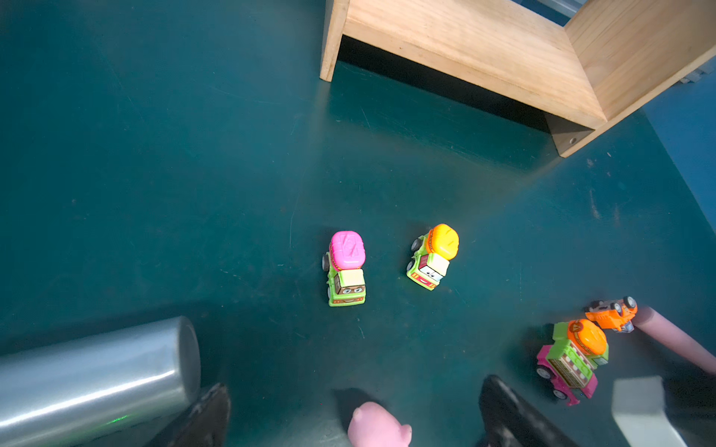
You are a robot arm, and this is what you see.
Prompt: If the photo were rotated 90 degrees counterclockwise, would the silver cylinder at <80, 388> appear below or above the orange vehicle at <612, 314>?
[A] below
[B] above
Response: [A]

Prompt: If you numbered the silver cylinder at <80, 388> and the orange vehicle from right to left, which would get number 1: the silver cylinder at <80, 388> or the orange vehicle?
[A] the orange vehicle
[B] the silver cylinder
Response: [A]

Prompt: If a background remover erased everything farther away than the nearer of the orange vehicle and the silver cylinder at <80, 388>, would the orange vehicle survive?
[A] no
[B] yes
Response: [A]

